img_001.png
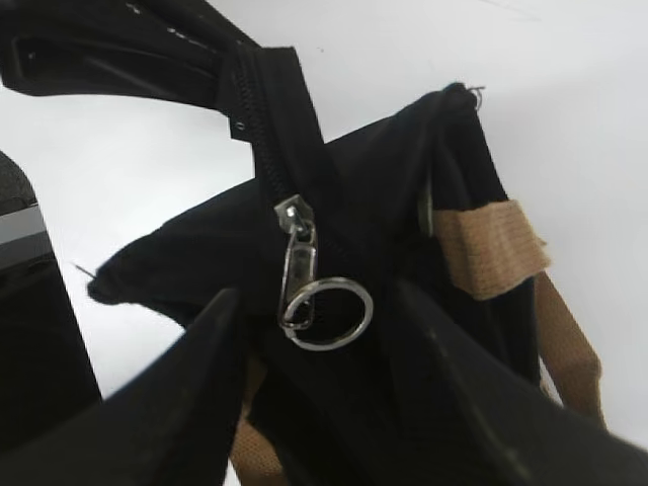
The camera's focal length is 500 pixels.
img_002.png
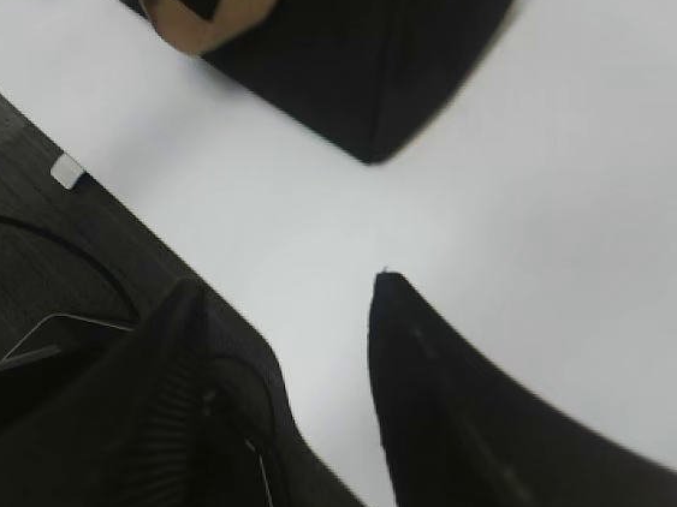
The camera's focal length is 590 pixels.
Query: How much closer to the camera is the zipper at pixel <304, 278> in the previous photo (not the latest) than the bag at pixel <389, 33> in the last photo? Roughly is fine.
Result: 13 cm.
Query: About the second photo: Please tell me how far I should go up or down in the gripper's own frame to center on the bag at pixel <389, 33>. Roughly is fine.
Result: 3 cm up.
